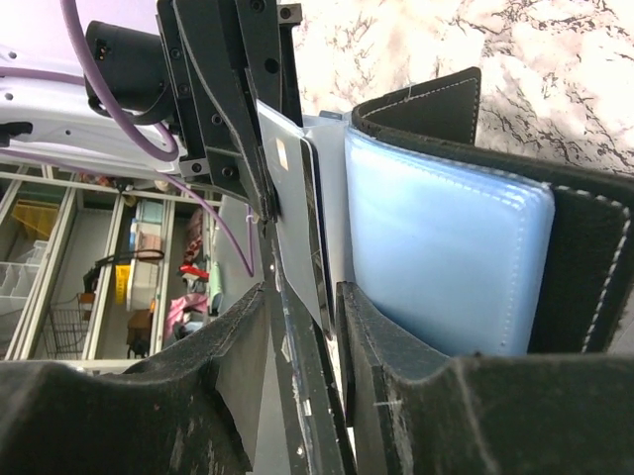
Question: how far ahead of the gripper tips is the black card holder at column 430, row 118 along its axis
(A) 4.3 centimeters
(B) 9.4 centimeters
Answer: A

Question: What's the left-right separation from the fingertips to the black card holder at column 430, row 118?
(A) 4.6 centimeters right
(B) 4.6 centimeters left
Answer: A

